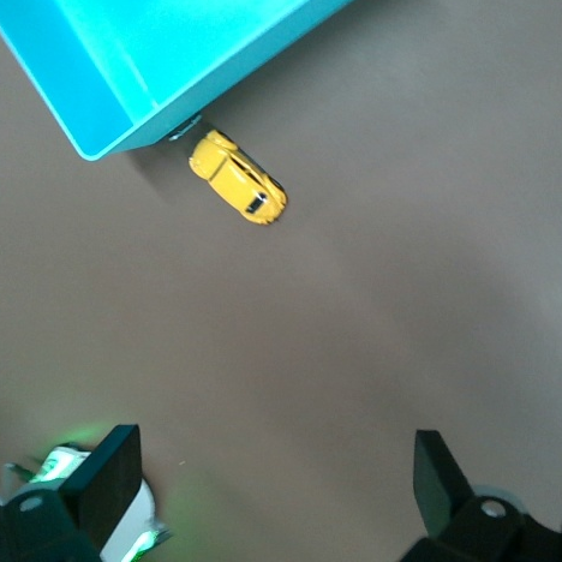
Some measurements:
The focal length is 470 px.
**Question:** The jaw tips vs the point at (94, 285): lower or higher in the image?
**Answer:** The jaw tips are lower in the image.

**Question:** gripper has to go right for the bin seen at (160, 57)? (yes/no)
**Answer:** no

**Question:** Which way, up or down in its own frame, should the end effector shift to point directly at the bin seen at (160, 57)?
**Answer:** The gripper should go up.

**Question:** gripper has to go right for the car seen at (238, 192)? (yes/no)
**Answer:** no

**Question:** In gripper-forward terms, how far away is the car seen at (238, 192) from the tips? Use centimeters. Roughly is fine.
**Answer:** 30 cm from the fingertips.

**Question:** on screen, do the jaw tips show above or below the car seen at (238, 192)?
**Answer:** The jaw tips appear below the car seen at (238, 192) in the picture.

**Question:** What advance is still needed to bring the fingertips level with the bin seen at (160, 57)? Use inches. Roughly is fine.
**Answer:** Still 13 in.

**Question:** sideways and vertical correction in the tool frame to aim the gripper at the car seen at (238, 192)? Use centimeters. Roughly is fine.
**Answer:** It's 6 cm left and 12 cm up in the gripper's frame.

